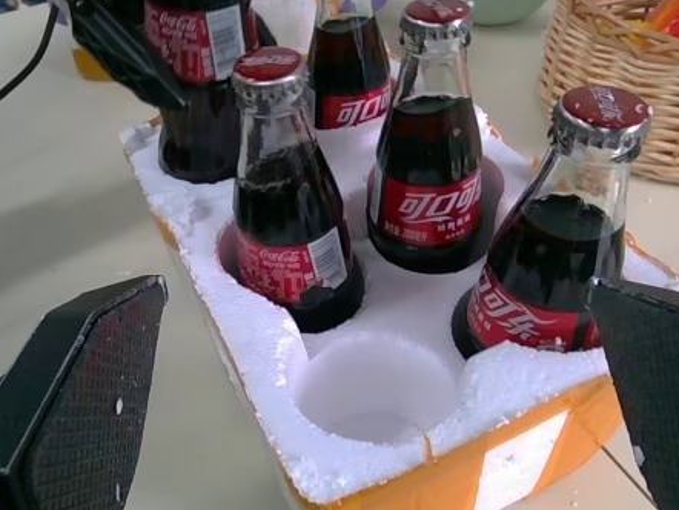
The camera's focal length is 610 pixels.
What's the grasp width for the cola bottle @ <297, 258>, in cm?

4.3

How far does the cola bottle @ <297, 258> extend at its longest, in cm?

12.1

Along the viewing direction, how far away is the cola bottle @ <297, 258>, in cm?

25.7

